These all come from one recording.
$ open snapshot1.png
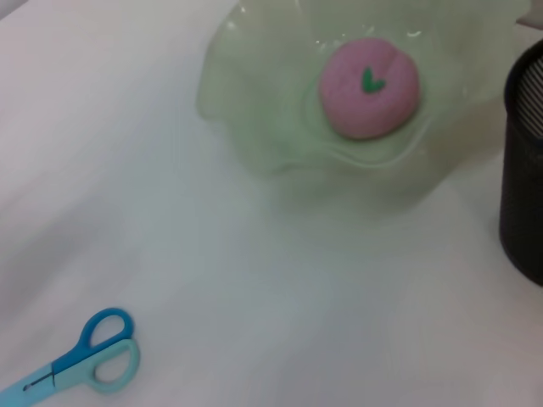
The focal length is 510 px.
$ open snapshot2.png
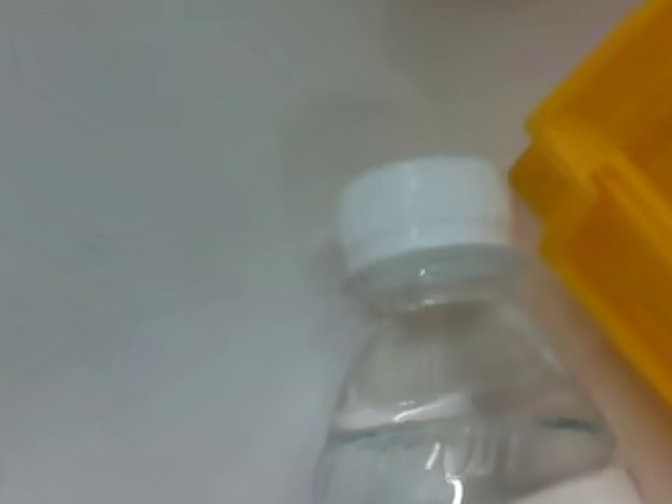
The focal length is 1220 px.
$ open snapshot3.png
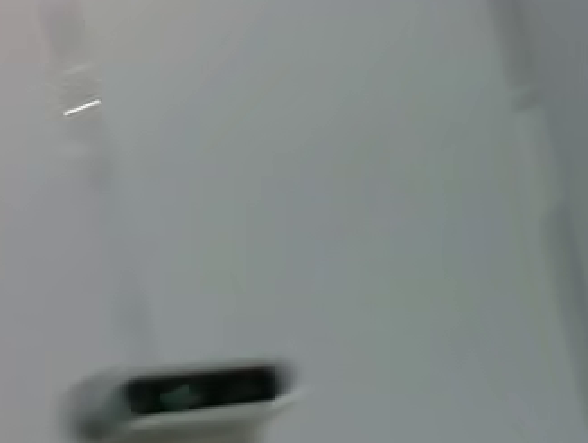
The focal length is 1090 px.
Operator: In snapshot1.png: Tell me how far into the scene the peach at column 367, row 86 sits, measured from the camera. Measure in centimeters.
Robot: Roughly 32.8cm.
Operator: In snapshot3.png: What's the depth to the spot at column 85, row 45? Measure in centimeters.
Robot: Roughly 92.1cm.
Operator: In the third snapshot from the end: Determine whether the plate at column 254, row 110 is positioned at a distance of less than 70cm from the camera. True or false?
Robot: True.
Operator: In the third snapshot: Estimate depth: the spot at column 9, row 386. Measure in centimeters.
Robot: Roughly 87.3cm.
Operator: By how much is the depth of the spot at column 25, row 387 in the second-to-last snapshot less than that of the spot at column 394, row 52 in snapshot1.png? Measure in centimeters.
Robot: 9.5cm.
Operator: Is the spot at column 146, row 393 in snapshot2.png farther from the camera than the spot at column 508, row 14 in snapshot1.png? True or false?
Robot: False.
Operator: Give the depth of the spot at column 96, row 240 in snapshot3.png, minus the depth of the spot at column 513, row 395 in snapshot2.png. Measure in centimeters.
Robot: 68.1cm.
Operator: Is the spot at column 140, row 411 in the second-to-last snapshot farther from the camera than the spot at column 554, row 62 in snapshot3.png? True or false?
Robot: False.
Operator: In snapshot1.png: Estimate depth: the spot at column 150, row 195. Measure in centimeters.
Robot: Roughly 38.9cm.
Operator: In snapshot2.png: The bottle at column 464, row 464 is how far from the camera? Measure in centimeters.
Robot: Roughly 21.4cm.
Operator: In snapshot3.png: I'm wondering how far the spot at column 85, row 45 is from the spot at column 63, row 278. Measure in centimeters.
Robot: Roughly 19.1cm.
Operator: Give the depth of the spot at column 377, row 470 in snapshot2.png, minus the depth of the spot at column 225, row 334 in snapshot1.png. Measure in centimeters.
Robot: -7.8cm.
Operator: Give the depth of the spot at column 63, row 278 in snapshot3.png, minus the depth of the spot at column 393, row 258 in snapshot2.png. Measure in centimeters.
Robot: 67.4cm.
